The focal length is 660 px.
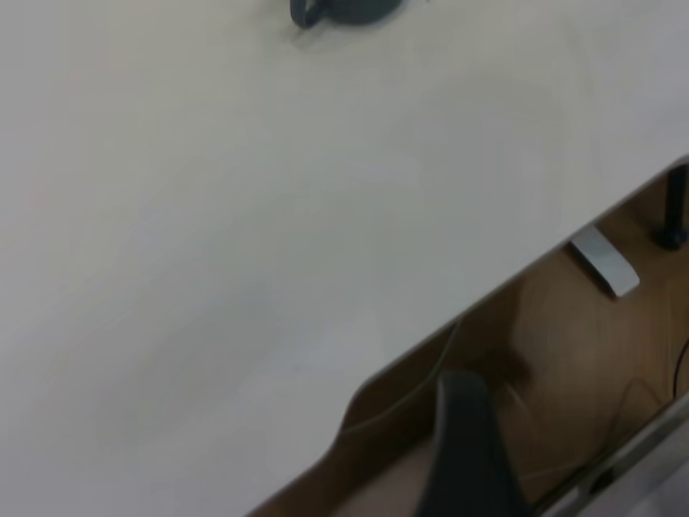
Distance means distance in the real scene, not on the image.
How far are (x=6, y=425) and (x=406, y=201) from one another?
32.3 cm

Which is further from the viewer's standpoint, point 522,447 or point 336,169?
point 522,447

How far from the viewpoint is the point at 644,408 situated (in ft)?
4.238

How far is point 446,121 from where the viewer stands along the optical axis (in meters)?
0.531

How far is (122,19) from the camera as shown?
570 millimetres

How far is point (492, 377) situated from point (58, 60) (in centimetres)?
101.3

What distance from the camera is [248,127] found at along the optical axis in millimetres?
532

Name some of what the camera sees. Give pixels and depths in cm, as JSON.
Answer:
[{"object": "white bar", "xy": [605, 262], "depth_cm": 137.4}]

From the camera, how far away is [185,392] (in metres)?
0.458

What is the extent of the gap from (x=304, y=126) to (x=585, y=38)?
0.247m

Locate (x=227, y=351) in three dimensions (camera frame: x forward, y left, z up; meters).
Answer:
(0.468, 0.088, -0.061)

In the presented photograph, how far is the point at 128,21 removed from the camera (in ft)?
1.870

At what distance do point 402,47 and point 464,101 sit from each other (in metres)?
0.073

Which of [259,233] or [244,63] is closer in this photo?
[259,233]

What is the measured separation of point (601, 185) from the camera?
50.7 centimetres

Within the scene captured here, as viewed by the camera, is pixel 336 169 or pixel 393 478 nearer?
pixel 336 169

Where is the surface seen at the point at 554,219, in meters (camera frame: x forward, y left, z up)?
(0.498, -0.153, 0.036)

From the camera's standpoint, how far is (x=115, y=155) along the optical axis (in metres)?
0.524
